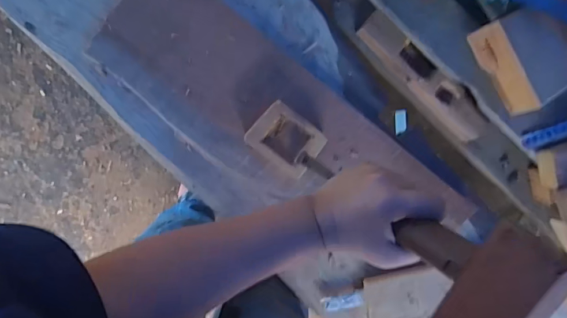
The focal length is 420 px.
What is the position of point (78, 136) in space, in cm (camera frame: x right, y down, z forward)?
(-56.5, -6.3, 115.1)

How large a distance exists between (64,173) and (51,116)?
16.1 cm

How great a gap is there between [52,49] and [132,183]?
2.351ft

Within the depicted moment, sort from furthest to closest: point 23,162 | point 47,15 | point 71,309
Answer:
point 23,162 > point 47,15 > point 71,309

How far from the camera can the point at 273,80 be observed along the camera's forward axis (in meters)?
0.525

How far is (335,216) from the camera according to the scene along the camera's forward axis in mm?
354

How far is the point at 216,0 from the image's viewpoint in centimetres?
49.3

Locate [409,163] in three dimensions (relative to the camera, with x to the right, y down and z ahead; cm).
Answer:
(16.6, 0.6, 55.1)

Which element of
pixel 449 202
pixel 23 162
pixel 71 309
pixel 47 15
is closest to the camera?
pixel 71 309

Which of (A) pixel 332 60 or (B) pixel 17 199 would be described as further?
(B) pixel 17 199

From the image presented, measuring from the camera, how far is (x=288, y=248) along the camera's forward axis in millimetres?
355

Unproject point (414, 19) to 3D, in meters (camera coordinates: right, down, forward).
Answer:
(0.160, -0.170, 0.510)

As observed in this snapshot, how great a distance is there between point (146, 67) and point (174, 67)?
32 mm

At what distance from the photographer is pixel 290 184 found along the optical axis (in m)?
0.541

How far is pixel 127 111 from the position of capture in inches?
20.33

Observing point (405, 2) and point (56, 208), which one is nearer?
point (405, 2)

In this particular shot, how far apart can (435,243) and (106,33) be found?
0.415 meters

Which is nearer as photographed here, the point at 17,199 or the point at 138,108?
the point at 138,108

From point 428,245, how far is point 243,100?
289mm

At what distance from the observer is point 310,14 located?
0.536 meters

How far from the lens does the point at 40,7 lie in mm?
492

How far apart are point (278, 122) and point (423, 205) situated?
8.89 inches

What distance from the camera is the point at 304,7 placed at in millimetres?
531
